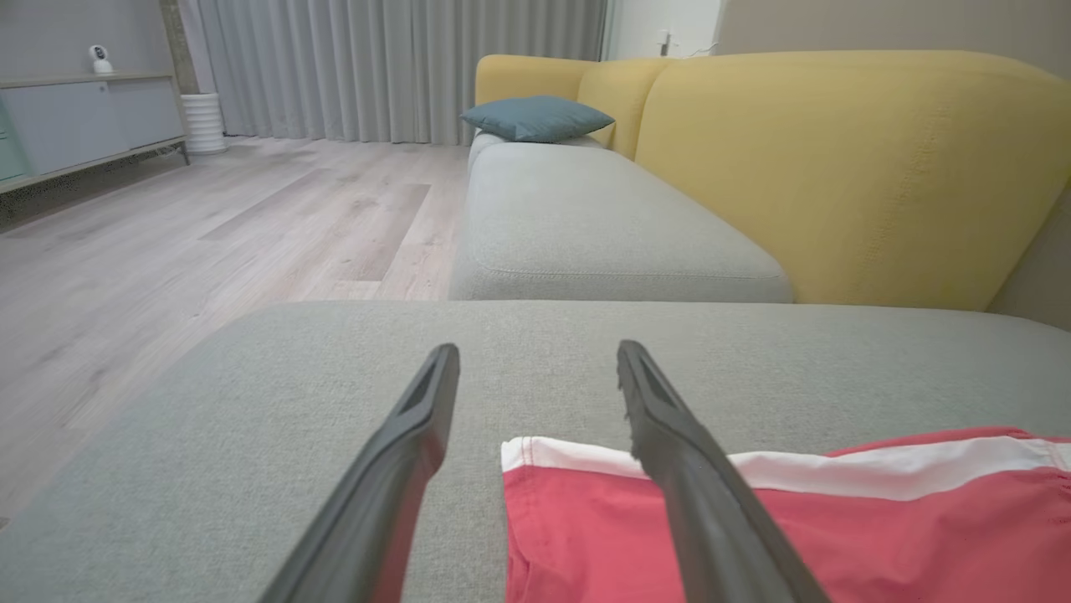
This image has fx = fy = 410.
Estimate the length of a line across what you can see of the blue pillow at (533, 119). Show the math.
Real size ≈ 65.1 cm
Edge pixels: (461, 119), (614, 119)
Size in pixels = 614 - 461 = 153 px
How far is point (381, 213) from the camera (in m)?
1.80
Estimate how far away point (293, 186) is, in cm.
209.5
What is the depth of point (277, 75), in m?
3.11
